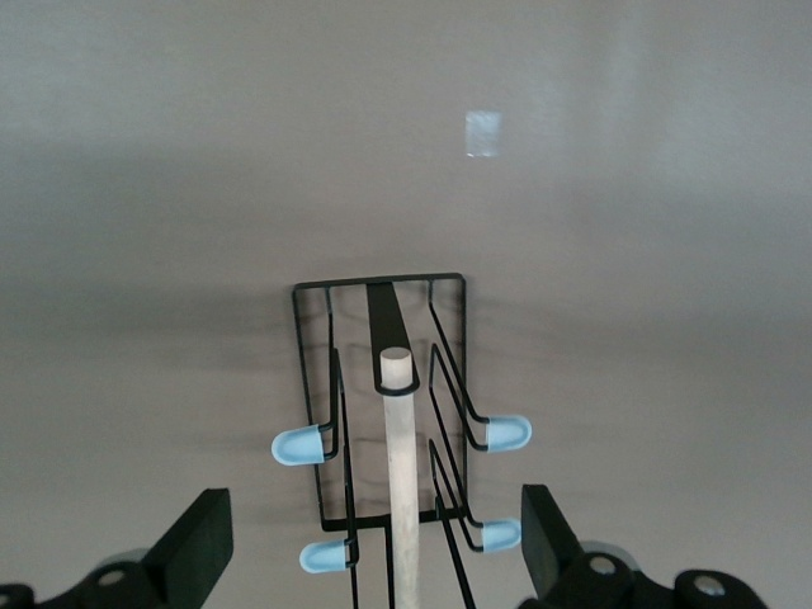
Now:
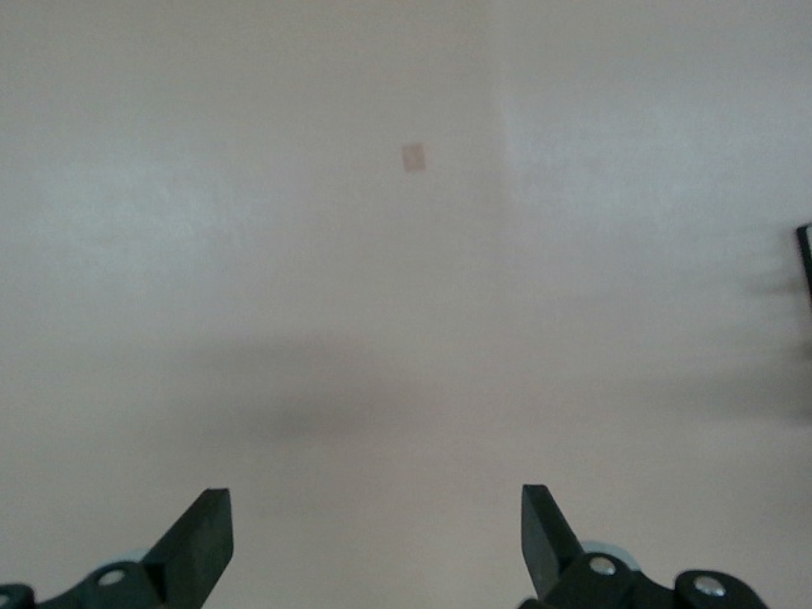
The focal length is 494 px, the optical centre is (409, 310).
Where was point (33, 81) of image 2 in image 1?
out of view
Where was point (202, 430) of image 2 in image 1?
[113, 490]
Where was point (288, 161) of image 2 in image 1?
[280, 107]
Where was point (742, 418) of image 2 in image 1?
[785, 496]
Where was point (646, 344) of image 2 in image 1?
[714, 416]
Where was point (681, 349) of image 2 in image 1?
[750, 424]
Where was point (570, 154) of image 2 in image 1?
[699, 169]
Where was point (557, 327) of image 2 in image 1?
[622, 391]
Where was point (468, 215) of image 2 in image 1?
[546, 235]
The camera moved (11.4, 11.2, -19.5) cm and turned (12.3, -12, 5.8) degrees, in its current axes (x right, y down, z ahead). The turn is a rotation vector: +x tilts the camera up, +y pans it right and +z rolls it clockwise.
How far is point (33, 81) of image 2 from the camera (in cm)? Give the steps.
Match in image 1: out of view, so can't triangulate
Depth ≈ 56.9 cm
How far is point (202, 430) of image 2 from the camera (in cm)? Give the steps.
Match in image 1: (113, 490)
Lens distortion: small
Corrected for the turn = (113, 490) rotated by (-12.3, 12, -5.8) degrees = (240, 623)
Parallax in y = 623 − 430 = 193 px
Pixels from centre = 623 − 310 = 313 px
Depth = (focal length × move down − pixels from centre × move ahead) / parallax = (494 × 11.2 − 313 × (-19.5)) / 193 = (5532.8 − (-6103.5)) / 193 = 11636.3 / 193 = 60.3 cm
